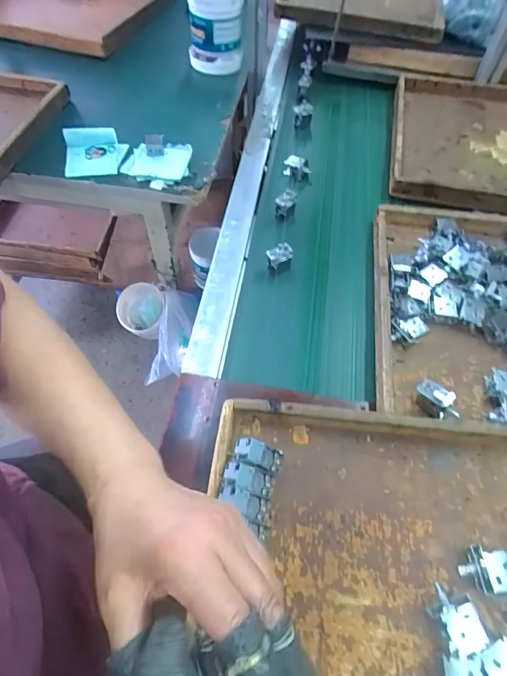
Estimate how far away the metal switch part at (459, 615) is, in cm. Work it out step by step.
Opposite edges: (437, 582), (461, 657)
Actual span: about 7.0 cm
Apparent span = sqrt((461 - 437)^2 + (657 - 582)^2) = 79 px
Focal length: about 390 px
Depth = focal length * actual span / apparent span = 390 * 7.0 / 79 = 34.6 cm
